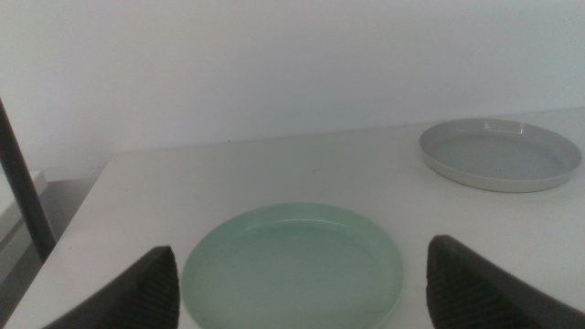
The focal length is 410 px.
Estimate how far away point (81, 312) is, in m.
0.082
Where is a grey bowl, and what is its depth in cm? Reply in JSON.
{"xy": [500, 153], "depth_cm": 56.8}
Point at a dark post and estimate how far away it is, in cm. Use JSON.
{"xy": [23, 183], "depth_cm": 40.7}
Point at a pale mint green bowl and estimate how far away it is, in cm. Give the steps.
Position in the image: (292, 265)
Endpoints: (185, 265), (402, 265)
Span in pixels = 402 - 185 = 217 px
Physical span: about 18.7 cm
Distance = focal length * physical span / span in pixels = 410 * 18.7 / 217 = 35.3 cm
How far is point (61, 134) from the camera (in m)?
0.626
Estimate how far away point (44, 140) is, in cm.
62.8
